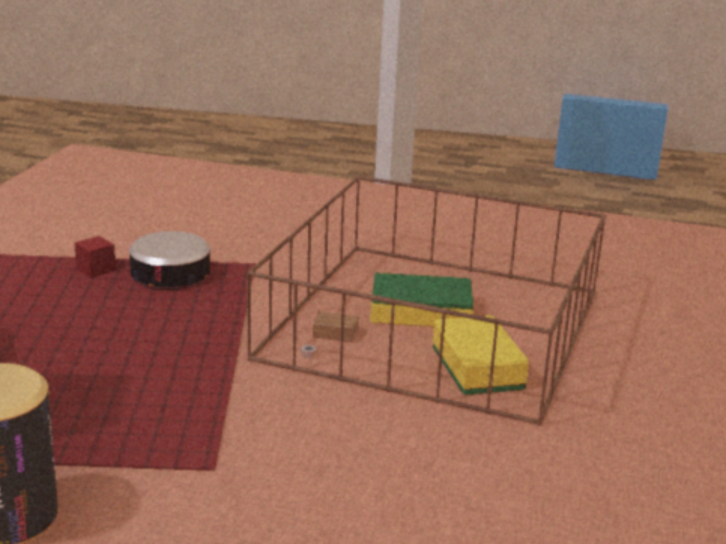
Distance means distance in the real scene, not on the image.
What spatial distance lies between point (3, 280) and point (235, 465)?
0.420m

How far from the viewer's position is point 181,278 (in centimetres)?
113.6

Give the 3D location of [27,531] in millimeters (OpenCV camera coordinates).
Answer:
(-232, 179, 759)

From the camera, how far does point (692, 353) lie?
1.071 meters

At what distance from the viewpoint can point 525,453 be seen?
2.952ft

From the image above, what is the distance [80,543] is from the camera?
0.769 metres

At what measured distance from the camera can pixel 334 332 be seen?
3.475 feet

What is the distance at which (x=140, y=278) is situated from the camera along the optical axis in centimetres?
114.2

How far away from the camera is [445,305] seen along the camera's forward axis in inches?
42.77

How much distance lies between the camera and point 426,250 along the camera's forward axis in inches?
50.22

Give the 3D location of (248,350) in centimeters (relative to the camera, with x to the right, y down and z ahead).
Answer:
(-10.5, 7.2, 101.3)

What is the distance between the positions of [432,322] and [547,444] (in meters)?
0.219

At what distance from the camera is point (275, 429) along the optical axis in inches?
36.03

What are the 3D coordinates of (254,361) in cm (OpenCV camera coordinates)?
(-9.9, 8.2, 101.4)
